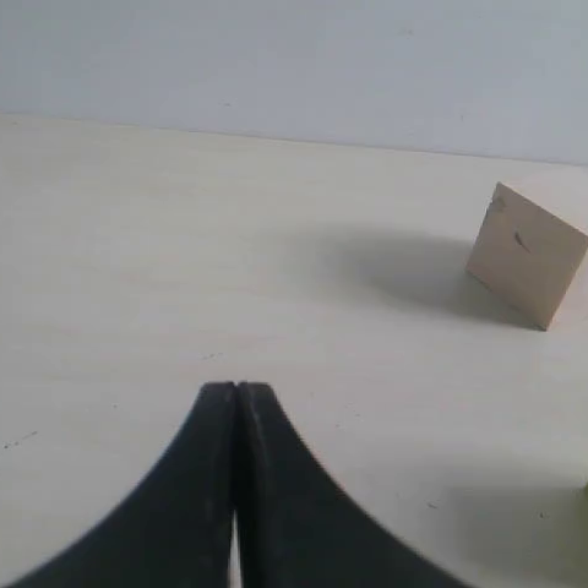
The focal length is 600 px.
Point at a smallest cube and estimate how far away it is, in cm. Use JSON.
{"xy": [551, 248], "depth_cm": 41.1}
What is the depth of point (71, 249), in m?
0.462
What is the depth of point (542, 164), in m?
0.667
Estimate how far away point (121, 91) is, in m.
0.644
